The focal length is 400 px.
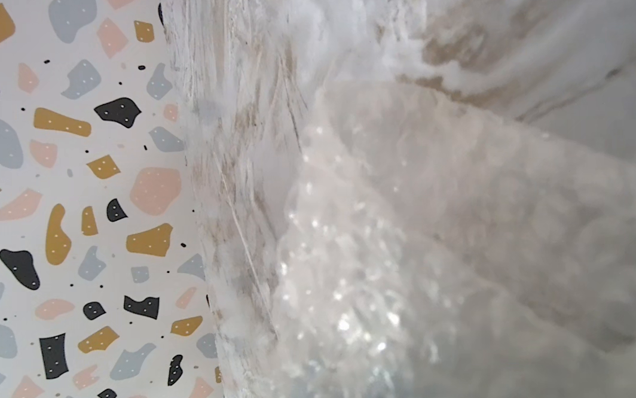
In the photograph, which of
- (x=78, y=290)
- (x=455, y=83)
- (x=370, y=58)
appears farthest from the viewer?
(x=78, y=290)

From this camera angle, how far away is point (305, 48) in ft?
0.60

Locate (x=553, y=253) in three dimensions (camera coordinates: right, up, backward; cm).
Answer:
(5.2, -1.1, -7.9)

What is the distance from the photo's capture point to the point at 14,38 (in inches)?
20.40

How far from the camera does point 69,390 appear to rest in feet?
1.88

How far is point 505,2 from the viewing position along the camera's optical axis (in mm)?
87

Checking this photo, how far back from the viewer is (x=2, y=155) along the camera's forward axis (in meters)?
0.53

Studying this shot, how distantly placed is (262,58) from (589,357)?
0.672 feet

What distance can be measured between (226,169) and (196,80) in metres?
0.09

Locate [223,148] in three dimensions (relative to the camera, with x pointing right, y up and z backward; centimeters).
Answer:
(-6.8, 3.4, -34.1)

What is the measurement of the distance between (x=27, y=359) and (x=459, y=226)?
2.006ft

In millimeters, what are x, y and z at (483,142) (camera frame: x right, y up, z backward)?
(42, 13, -96)

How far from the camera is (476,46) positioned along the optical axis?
96mm

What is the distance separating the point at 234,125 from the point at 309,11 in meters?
0.14

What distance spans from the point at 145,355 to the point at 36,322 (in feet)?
0.41

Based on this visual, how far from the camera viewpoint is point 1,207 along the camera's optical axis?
0.53 m

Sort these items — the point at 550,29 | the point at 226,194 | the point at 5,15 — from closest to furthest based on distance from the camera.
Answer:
1. the point at 550,29
2. the point at 226,194
3. the point at 5,15

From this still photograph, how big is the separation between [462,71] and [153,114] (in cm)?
52.9

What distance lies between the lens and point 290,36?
0.641ft

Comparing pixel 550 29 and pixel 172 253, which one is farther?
pixel 172 253

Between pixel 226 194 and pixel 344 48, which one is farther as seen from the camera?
pixel 226 194

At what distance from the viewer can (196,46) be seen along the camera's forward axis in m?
0.37

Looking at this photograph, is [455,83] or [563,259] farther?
[455,83]
